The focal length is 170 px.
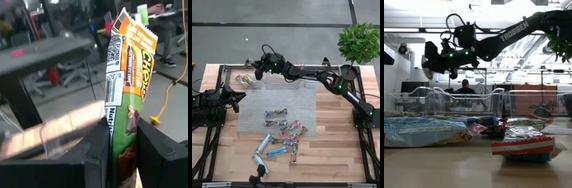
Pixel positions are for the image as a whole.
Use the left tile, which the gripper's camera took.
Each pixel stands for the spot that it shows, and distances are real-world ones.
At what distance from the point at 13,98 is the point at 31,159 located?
1.296 feet

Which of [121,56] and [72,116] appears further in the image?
[72,116]

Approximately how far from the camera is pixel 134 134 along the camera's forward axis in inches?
3.31

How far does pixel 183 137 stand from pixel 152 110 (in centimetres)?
48.4

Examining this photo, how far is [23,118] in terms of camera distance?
735 millimetres

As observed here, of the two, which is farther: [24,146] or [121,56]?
[24,146]

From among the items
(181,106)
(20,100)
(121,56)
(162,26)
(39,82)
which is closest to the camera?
(121,56)

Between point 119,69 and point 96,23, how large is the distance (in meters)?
3.370

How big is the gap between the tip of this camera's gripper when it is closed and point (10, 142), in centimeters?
42.4

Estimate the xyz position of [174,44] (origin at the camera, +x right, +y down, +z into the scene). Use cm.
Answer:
(161.2, -99.5, 325.9)

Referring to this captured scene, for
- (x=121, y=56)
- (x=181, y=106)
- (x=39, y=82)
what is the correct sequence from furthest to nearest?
1. (x=39, y=82)
2. (x=181, y=106)
3. (x=121, y=56)

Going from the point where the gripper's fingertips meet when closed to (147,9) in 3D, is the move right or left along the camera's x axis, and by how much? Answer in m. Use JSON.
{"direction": "right", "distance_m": 0.637}

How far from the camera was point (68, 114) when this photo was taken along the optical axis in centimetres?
48.6

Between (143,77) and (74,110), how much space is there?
408 millimetres

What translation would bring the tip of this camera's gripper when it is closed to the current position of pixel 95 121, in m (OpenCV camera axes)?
(-0.013, 0.048, 0.304)

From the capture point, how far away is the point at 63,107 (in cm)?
221.8

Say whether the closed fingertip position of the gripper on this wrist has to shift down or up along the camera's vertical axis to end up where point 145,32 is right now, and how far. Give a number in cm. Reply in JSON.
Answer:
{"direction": "up", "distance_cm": 5.6}

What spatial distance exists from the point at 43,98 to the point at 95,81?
839 mm

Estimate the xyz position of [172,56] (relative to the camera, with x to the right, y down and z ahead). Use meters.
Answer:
(1.413, -0.679, 2.937)

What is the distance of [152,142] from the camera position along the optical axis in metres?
0.068

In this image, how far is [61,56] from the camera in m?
0.707

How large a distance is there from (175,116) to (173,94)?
40.5 cm

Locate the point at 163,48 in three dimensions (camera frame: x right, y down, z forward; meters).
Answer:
(1.259, -0.823, 2.959)

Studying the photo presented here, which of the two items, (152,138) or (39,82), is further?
(39,82)

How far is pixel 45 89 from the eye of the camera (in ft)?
9.657

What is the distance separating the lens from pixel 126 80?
0.283 ft

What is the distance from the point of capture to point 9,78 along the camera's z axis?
2.163 ft
